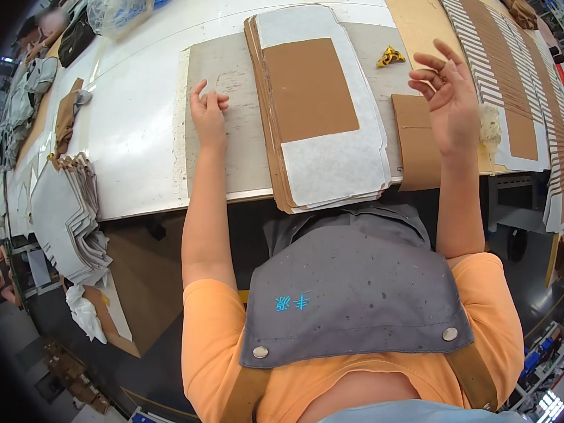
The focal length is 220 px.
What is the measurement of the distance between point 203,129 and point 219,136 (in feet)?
0.105

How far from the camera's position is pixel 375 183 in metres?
0.346

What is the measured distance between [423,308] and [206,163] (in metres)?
0.355

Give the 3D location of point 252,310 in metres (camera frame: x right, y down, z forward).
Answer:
(-0.035, 0.112, 0.228)

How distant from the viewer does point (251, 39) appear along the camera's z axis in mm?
335

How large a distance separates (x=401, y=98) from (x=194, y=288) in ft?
1.539

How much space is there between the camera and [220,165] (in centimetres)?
35.5

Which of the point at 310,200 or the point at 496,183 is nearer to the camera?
the point at 310,200

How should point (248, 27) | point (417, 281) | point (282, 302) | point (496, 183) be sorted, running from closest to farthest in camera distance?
point (417, 281)
point (282, 302)
point (248, 27)
point (496, 183)

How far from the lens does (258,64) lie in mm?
342

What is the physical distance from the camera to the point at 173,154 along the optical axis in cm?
39.9

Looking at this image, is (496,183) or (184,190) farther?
(496,183)

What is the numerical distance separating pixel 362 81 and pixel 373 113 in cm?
6.6

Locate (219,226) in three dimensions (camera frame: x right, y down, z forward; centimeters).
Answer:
(-10.3, 2.5, 34.7)

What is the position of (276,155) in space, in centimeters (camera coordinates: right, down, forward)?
(-1.1, -9.4, 36.1)

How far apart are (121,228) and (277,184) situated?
0.625 m

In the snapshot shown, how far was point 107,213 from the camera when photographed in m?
0.431

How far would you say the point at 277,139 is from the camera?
356mm

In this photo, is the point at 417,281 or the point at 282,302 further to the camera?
the point at 282,302

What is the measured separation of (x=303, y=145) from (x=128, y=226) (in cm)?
67.6

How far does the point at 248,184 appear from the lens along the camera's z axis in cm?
39.0

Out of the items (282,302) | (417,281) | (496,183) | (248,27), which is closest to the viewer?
(417,281)

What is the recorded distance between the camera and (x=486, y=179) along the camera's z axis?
0.914 m
